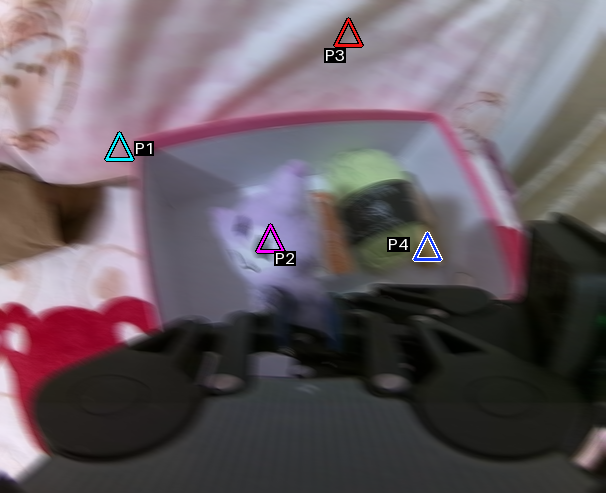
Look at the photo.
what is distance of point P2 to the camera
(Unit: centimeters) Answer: 15 cm.
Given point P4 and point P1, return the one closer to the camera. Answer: Point P1.
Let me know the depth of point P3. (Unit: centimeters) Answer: 19 cm.
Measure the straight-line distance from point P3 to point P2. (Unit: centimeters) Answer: 18 cm.
